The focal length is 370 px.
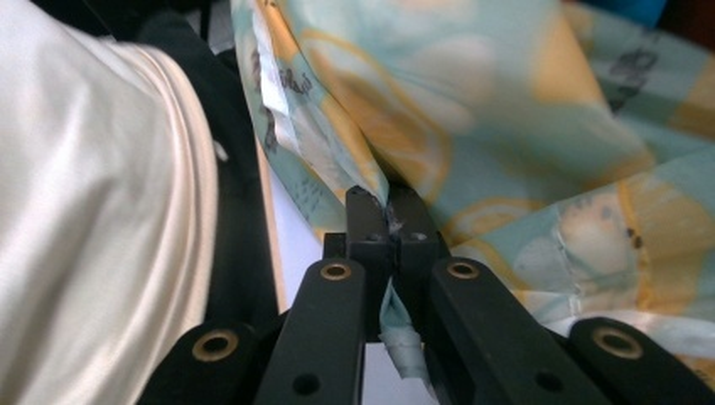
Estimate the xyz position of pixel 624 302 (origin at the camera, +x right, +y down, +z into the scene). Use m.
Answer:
(0.065, 0.024, 0.088)

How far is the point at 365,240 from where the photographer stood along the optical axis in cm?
8.3

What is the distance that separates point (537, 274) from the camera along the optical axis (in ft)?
0.309

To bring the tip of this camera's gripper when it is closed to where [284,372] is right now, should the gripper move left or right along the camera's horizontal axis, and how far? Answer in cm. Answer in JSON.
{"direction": "left", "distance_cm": 1.9}

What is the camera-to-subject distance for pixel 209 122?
0.217 m

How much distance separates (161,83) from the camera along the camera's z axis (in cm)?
20.5

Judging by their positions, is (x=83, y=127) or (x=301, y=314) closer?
(x=301, y=314)

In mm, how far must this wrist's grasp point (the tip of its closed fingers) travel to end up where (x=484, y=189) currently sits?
31

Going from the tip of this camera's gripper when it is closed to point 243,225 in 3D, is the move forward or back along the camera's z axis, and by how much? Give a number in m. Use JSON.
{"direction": "forward", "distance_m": 0.076}

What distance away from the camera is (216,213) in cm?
18.1

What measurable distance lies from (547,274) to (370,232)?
4.8cm

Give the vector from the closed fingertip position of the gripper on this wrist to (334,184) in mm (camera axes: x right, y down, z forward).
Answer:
(-16, -12, 11)

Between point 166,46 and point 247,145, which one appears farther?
point 166,46

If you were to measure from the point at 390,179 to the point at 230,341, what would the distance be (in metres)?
0.069

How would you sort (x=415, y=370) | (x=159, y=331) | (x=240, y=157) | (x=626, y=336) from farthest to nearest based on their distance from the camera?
(x=240, y=157), (x=159, y=331), (x=415, y=370), (x=626, y=336)

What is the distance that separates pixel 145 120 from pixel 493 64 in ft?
0.534

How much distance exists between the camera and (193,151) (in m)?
0.188

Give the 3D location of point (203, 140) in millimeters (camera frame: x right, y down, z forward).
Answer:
(-82, -33, 195)

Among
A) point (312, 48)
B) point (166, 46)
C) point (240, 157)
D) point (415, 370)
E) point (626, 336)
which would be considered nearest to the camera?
point (626, 336)

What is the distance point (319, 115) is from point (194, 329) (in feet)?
0.227

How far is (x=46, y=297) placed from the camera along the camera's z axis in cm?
13.3

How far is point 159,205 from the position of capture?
0.165 meters

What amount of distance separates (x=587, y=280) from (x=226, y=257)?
0.149 m

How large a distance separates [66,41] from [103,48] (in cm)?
3.4

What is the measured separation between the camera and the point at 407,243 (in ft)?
0.264

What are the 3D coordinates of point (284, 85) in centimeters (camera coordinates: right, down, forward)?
(-2.5, -4.1, 12.7)

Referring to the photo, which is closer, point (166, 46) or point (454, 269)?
point (454, 269)
